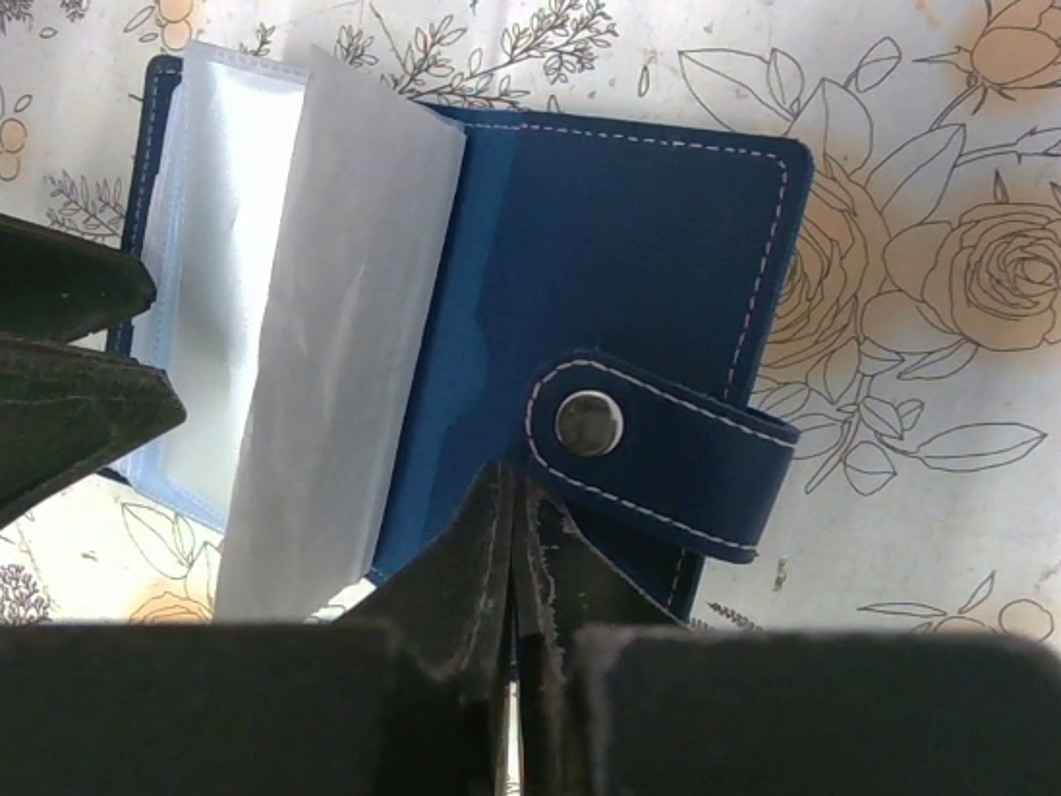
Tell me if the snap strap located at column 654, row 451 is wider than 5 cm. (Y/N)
N
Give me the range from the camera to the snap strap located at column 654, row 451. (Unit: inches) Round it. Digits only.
5
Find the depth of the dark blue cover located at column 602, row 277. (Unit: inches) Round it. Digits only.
6
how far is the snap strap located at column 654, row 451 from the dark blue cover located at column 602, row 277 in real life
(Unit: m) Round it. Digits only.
0.04
